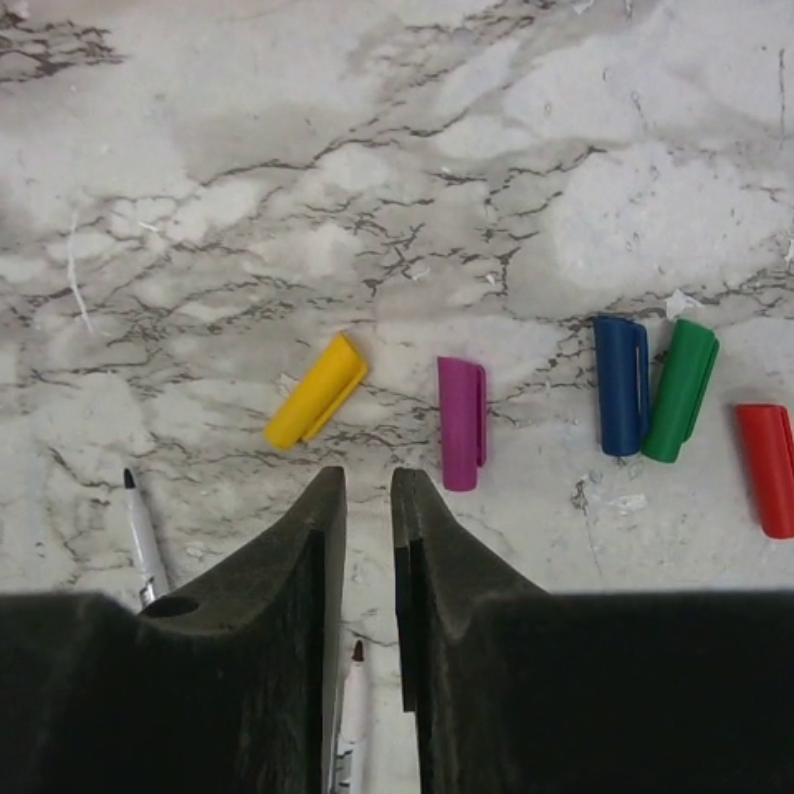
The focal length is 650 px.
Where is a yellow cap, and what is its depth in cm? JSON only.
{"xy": [339, 368], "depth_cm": 20.0}
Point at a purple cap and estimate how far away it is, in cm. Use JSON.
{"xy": [460, 379], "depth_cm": 19.6}
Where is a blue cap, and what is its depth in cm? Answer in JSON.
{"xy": [619, 338], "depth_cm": 18.8}
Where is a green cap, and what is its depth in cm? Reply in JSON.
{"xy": [692, 351], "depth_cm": 18.6}
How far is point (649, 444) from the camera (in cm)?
19.3
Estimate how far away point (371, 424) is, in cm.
21.2
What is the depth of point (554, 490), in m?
0.208
